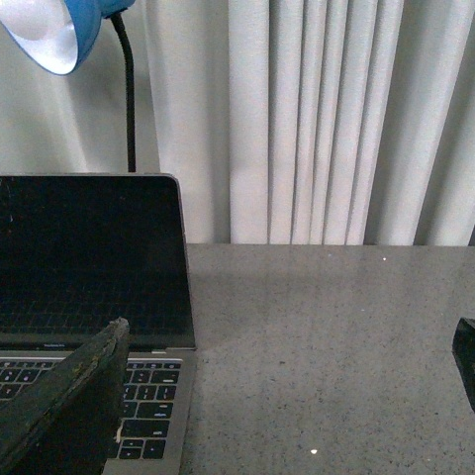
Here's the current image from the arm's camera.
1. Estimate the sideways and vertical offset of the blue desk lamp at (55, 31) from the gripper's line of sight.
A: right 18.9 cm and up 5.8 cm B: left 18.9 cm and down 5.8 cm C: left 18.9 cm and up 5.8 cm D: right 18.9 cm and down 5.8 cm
C
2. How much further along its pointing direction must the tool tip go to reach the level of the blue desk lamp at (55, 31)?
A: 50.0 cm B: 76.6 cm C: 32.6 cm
C
